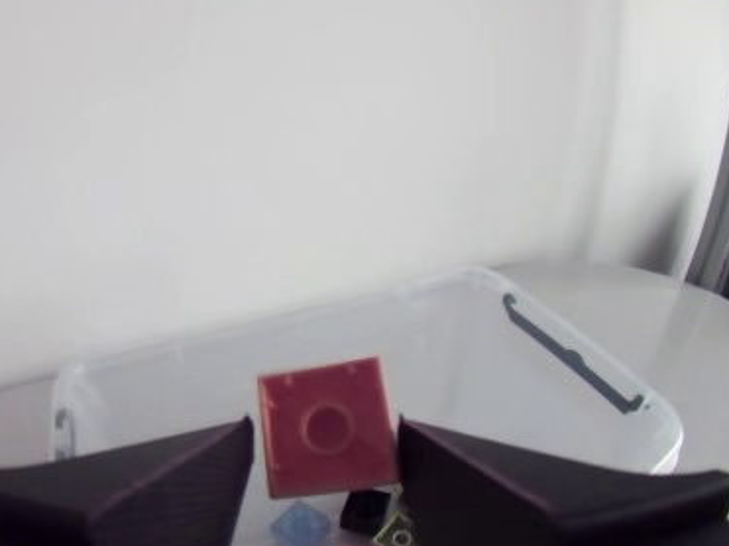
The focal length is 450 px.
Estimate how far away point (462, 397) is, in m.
0.325
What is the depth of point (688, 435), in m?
0.367
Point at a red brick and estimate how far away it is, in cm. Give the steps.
Position in the image: (327, 425)
Edges: (263, 438), (389, 419)
Apparent size = √((389 − 263)² + (438 − 419)²) = 127 px
Physical size ≈ 3.1 cm
Distance from the camera = focal length × physical size / apparent size = 450 × 3.1 / 127 = 11.0 cm
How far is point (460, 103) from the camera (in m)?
0.515
